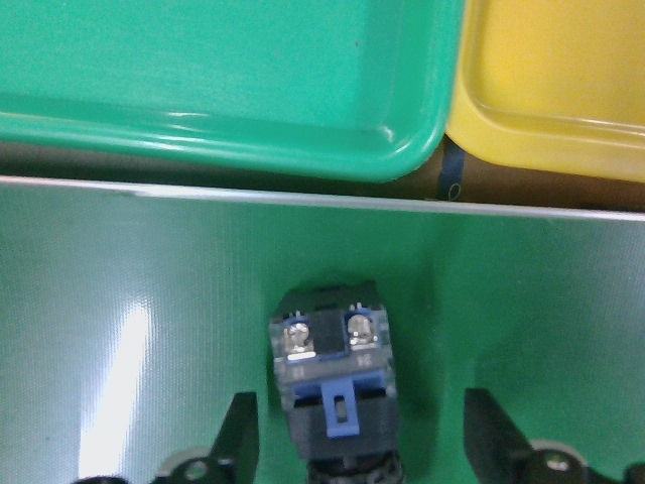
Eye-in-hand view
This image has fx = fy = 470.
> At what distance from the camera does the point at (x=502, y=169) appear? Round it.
21 cm.
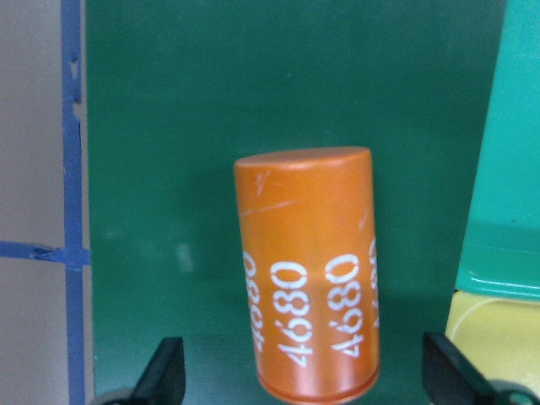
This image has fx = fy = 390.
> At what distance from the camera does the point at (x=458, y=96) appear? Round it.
15 cm.
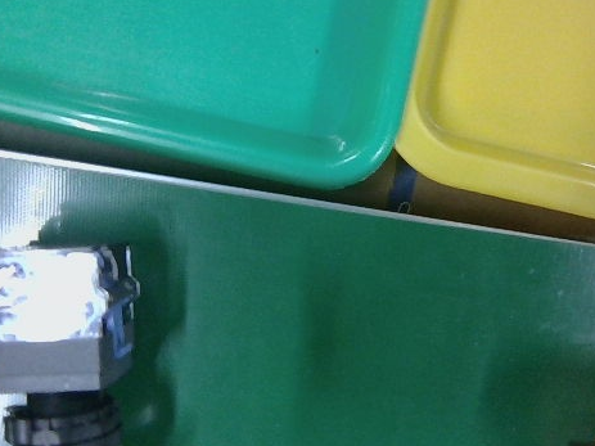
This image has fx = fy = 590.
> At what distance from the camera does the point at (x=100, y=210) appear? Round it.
19 cm.
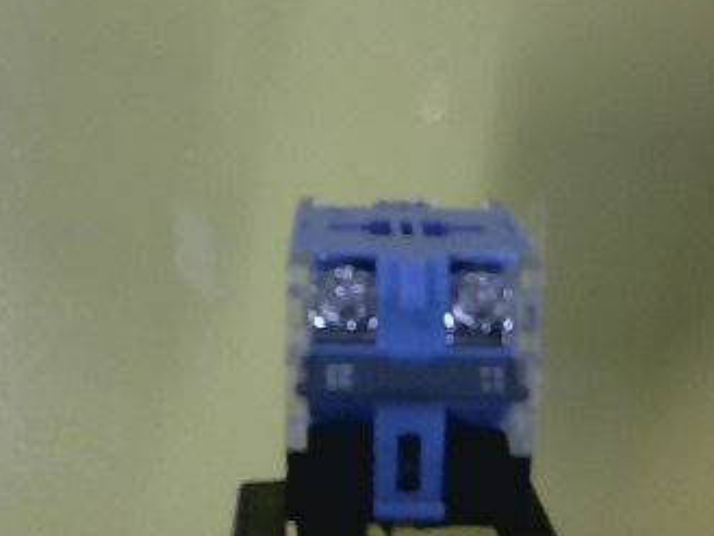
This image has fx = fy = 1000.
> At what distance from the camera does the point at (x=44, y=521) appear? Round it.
22 cm.
